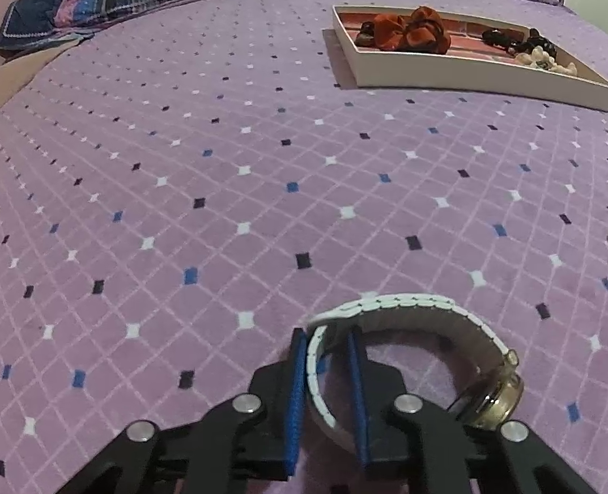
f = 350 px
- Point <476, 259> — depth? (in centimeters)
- 15.6 centimeters
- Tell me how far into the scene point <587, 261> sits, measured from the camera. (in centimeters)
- 14.8 centimeters
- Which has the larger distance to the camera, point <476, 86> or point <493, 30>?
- point <493, 30>
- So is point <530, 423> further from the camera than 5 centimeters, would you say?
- yes
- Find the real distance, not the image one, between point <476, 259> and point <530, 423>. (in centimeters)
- 8.3 centimeters
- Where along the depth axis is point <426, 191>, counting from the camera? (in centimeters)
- 18.9 centimeters
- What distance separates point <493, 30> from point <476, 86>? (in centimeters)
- 27.2 centimeters
